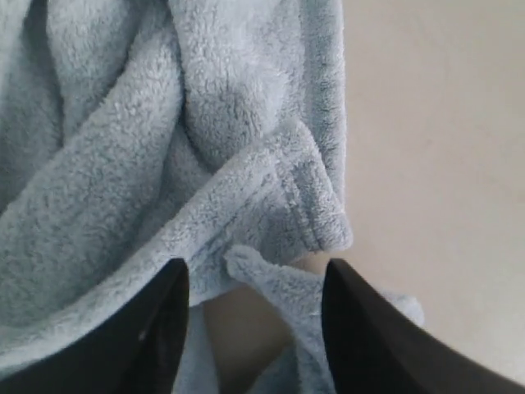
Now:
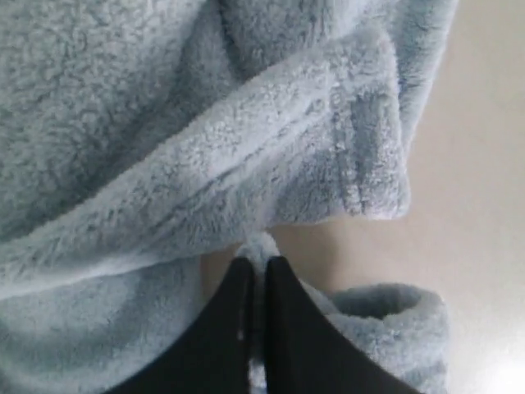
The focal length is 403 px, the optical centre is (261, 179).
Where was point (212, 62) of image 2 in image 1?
[185, 165]
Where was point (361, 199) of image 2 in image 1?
[316, 238]
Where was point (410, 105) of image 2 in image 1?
[333, 163]
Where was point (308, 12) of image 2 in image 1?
[242, 120]
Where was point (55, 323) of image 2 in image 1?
hidden
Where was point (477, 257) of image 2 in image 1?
[434, 271]
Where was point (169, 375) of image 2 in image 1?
on the gripper
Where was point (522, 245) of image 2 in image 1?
[469, 255]
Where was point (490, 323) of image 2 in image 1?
[466, 329]
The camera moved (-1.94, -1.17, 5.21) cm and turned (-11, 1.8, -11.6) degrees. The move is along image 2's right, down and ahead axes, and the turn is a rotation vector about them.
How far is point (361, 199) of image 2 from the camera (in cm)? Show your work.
In image 1: (316, 238)
Lens distortion: small
Without the rotation = (316, 238) rotated by (11, -1.8, 11.6) degrees = (298, 169)
Parallax in x = 298 - 361 = -63 px
Pixels from centre = 298 - 261 = 37 px
Depth = (focal length * move right - pixels from centre * move ahead) / parallax = (403 * (-1.94) - 37 * 5.21) / (-63) = (-781.82 - 192.77) / (-63) = -974.59 / (-63) = 15.5 cm
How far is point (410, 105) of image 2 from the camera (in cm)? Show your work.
In image 1: (333, 163)
Lens distortion: small
Without the rotation = (333, 163) rotated by (11, -1.8, 11.6) degrees = (331, 99)
Parallax in x = 331 - 410 = -79 px
Pixels from centre = 331 - 261 = 70 px
Depth = (focal length * move right - pixels from centre * move ahead) / parallax = (403 * (-1.94) - 70 * 5.21) / (-79) = (-781.82 - 364.7) / (-79) = -1146.52 / (-79) = 14.5 cm
